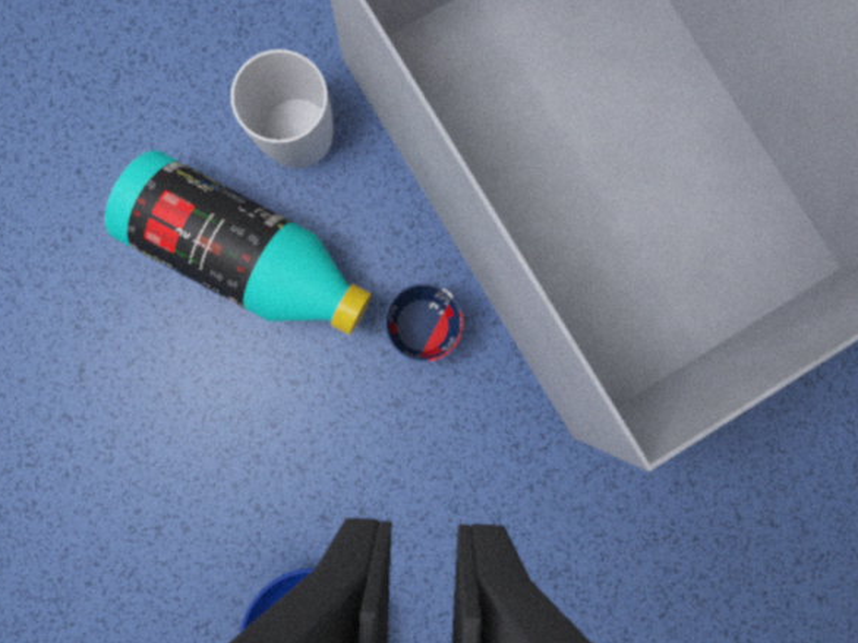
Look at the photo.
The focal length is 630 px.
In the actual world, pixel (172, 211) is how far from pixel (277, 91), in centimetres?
11.5 centimetres
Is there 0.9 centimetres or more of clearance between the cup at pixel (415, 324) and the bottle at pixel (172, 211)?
yes
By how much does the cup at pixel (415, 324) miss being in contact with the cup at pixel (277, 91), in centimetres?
10.7 centimetres
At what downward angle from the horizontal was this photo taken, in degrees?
86 degrees
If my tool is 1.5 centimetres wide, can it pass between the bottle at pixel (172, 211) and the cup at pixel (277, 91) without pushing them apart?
yes
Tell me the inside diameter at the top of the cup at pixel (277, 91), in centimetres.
5.4 centimetres
